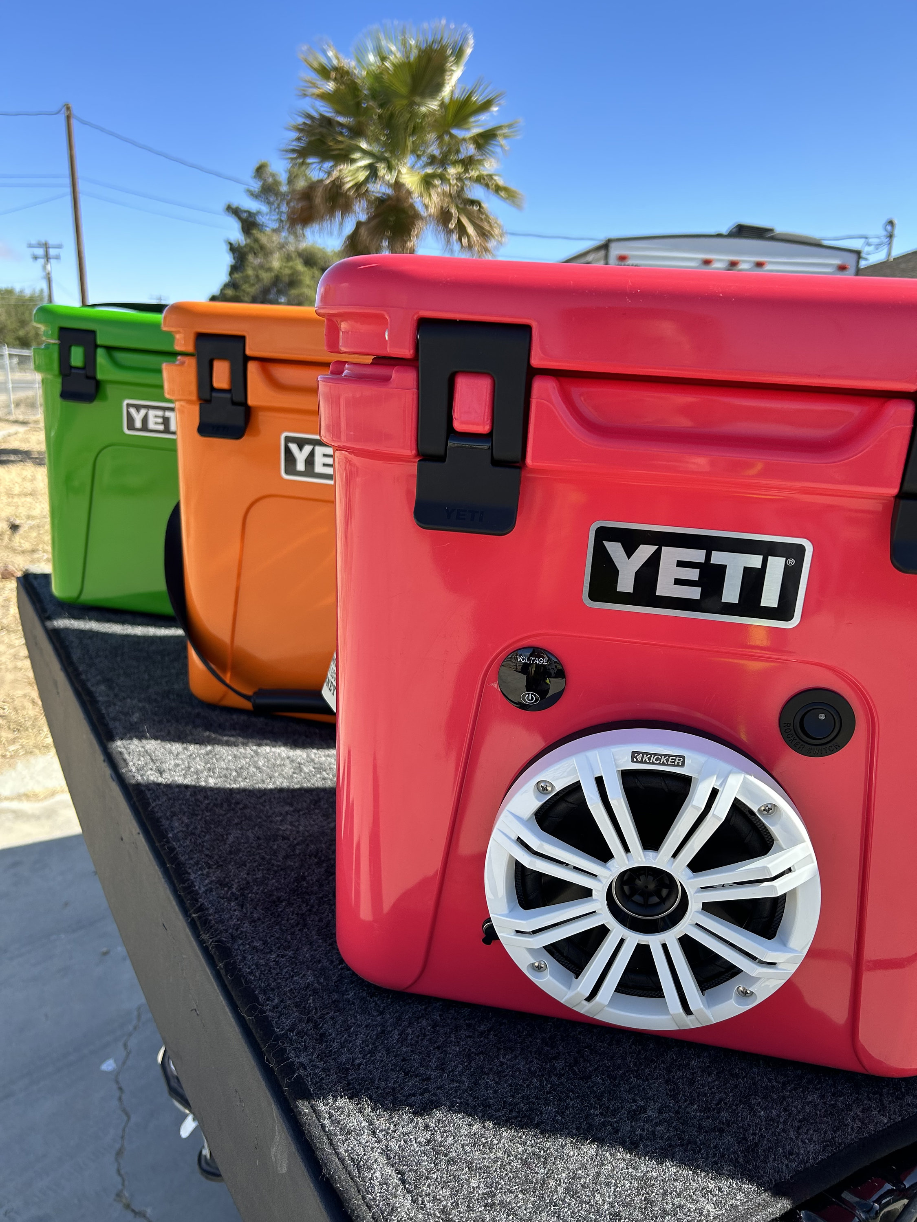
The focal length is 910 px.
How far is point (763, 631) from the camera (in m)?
0.539
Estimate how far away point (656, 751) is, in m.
0.536
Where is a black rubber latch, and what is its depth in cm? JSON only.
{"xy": [471, 458], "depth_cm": 53.8}
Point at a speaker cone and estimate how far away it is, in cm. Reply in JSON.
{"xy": [652, 879], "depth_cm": 58.1}
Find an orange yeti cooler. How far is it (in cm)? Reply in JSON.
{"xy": [251, 504], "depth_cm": 94.1}
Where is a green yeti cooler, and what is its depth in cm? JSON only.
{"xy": [108, 453], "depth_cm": 121.9}
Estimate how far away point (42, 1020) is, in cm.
151.9
